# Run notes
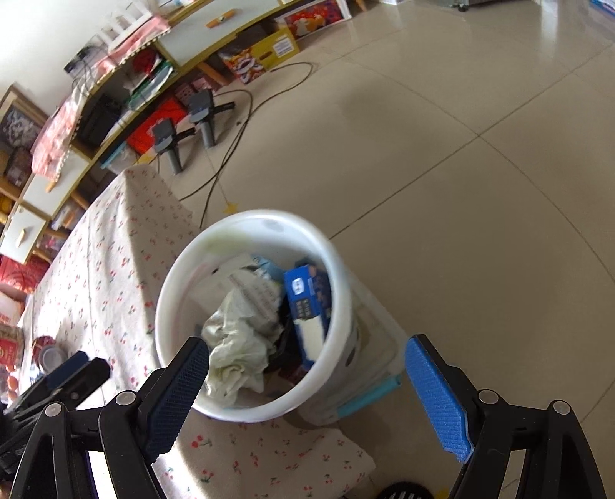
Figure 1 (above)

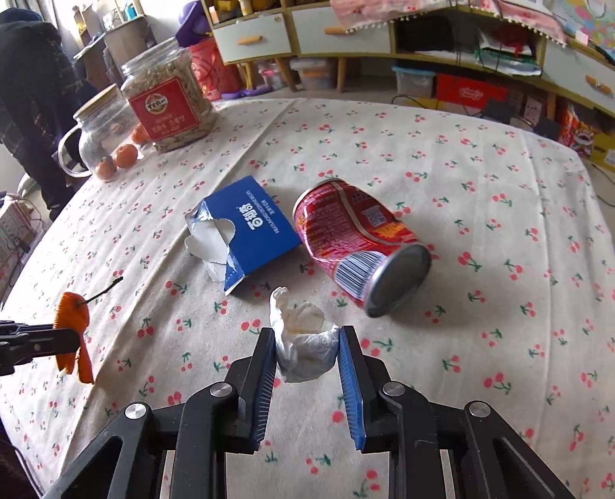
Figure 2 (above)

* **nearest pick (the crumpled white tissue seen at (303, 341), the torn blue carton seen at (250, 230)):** crumpled white tissue
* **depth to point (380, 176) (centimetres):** 25.3
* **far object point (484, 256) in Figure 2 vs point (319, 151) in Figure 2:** point (319, 151) in Figure 2
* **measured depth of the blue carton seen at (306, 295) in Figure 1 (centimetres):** 22.5
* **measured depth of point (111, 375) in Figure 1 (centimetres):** 22.2
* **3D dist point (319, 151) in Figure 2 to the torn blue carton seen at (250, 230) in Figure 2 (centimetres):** 14.7
